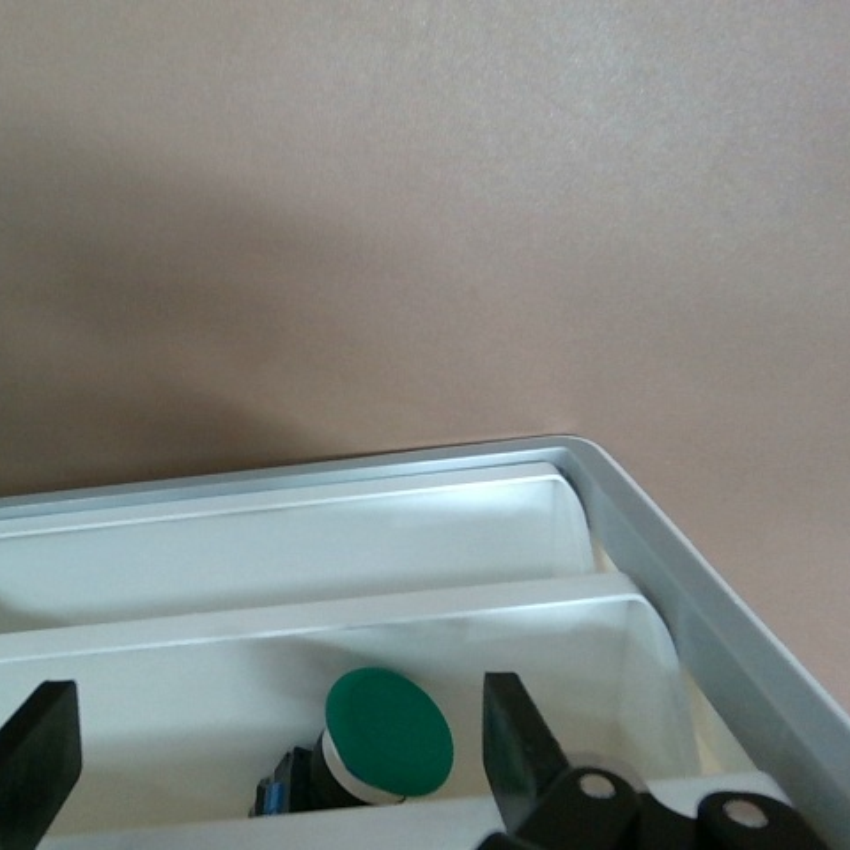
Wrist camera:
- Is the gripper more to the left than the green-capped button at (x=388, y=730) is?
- Yes.
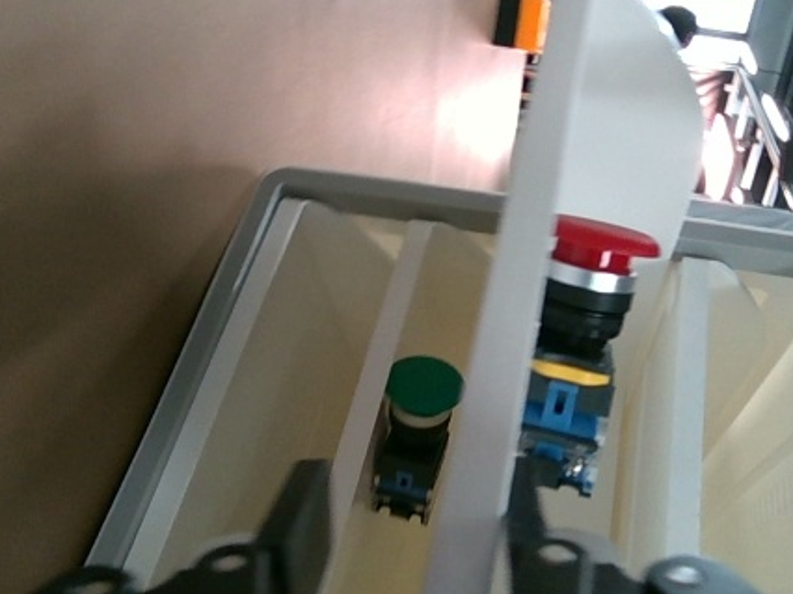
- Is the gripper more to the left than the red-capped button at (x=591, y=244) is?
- Yes.
